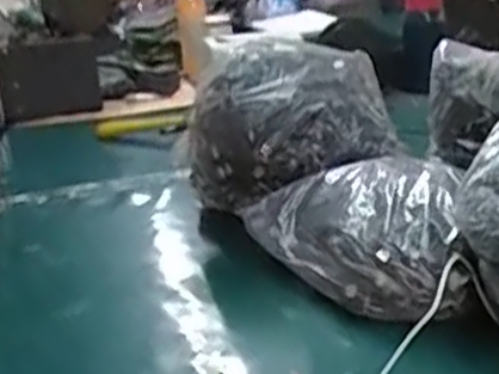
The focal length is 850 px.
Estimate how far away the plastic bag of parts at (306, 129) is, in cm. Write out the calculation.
Opposite edges: (188, 146), (378, 80)
True size ≈ 23.9 cm
Size in the image = √((378 - 188)² + (146 - 80)²) = 201 px
Distance = focal length × true size / size in the image = 850 × 23.9 / 201 = 101.1 cm
